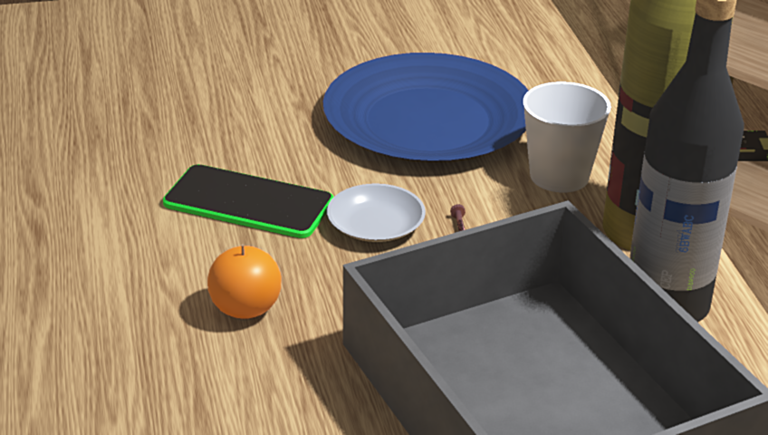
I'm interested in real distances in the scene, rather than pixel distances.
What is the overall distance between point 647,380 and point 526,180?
1.016 ft

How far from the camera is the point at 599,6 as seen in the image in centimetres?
321.8

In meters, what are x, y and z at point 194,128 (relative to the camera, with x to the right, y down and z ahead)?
(-0.199, -0.093, 1.502)

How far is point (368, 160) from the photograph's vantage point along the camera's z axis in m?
1.456

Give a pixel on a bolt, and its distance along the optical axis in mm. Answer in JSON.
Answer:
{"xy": [458, 215], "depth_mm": 1361}

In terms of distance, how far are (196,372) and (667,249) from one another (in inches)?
15.96

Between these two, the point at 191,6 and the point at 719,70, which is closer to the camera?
the point at 719,70

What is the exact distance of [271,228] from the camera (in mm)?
1347

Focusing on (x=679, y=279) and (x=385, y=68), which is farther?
(x=385, y=68)

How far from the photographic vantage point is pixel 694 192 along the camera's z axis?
116.4 cm

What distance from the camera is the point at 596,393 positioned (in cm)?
116.8

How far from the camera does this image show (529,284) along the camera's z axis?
4.185 ft

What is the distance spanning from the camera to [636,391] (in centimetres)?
117.0

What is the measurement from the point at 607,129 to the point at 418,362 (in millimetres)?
527

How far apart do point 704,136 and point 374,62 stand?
0.527 metres

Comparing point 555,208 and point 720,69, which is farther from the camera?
point 555,208

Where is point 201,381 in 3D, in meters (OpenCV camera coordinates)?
(-0.150, 0.134, 1.178)

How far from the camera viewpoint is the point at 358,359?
1193 millimetres

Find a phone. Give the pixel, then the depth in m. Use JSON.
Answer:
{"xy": [248, 200], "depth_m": 1.379}
